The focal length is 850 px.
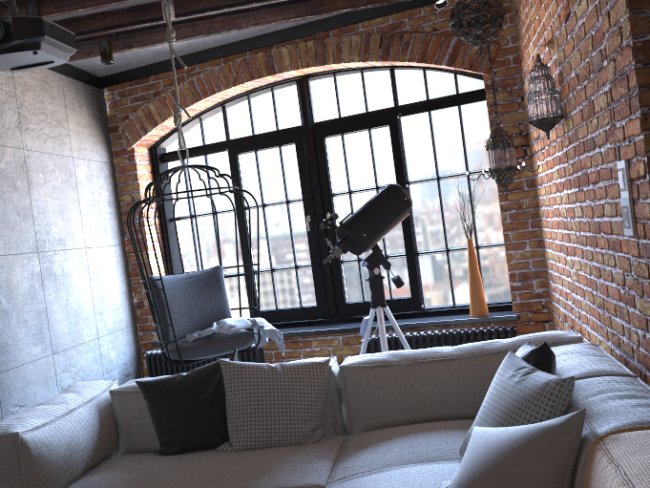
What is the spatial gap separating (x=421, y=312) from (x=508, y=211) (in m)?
1.01

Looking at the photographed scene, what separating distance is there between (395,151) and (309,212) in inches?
32.7

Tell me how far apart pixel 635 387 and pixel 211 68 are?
15.3 feet

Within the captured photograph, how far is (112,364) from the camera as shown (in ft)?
20.9

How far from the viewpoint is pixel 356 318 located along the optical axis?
6362mm

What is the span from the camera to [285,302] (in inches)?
1764

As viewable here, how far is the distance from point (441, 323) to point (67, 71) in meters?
3.31

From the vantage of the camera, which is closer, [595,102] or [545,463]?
[545,463]

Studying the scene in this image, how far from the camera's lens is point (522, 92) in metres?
5.53

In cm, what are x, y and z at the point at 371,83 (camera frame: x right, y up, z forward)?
(241, 831, 4422)

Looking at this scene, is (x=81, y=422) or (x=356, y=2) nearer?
(x=81, y=422)

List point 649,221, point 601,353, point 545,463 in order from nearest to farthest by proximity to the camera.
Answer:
1. point 545,463
2. point 649,221
3. point 601,353

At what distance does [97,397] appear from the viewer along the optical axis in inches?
148

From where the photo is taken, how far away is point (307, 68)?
6139mm

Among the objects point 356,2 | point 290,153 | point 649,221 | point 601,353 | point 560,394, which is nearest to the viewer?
point 560,394

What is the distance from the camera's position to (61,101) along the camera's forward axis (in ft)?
20.0

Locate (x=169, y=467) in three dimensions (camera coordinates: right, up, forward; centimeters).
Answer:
(-60, -87, 325)

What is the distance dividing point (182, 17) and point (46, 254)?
5.89 ft

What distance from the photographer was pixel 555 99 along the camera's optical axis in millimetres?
4034

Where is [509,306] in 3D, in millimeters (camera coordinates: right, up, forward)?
(1266, -428, 5873)

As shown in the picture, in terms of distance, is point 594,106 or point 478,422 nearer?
point 478,422

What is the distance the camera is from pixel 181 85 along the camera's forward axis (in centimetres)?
657

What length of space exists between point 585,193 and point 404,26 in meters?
2.53
